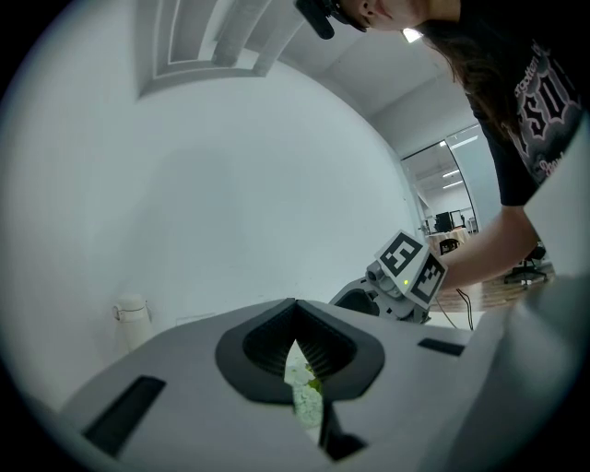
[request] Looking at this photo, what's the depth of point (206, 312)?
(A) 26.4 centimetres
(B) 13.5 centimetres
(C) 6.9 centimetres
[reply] (A)
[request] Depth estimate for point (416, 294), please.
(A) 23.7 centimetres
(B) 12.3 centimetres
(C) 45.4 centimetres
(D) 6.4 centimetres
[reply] (B)
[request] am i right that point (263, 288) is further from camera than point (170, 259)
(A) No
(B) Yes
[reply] (B)
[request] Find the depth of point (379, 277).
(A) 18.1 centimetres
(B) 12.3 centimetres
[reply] (A)
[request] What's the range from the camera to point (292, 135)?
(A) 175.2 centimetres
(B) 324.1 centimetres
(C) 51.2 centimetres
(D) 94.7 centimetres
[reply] (C)
